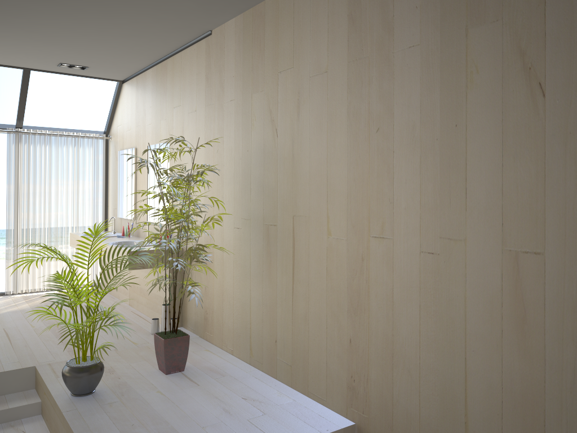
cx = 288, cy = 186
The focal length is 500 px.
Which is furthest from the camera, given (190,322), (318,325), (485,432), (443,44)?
(190,322)

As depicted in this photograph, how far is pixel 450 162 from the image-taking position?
2368 millimetres

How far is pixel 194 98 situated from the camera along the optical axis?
4713 mm

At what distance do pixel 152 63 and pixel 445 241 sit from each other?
167 inches

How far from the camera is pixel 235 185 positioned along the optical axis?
4044 millimetres

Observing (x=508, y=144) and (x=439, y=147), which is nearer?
(x=508, y=144)

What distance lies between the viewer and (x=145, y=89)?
5.81 meters

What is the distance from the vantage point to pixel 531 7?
206cm

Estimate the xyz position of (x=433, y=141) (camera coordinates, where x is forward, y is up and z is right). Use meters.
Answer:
(2.45, 0.22, 0.71)

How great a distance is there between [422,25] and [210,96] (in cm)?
236

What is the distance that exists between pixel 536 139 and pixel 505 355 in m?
0.92

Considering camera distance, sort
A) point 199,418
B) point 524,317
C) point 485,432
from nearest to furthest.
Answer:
point 524,317
point 485,432
point 199,418

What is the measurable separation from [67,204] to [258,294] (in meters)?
3.97

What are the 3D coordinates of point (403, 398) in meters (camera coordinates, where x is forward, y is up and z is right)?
(2.59, -1.10, 0.60)

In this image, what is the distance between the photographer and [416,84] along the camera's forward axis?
2.54 meters

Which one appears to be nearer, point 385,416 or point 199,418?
point 385,416

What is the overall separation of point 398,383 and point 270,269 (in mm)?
1293

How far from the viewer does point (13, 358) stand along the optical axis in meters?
3.93

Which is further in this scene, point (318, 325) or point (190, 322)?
point (190, 322)

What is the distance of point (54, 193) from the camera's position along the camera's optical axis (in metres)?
6.52

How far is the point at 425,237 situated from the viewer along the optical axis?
8.15ft

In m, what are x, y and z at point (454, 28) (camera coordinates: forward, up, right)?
(2.36, 0.75, 0.78)

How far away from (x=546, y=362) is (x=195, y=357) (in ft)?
9.02
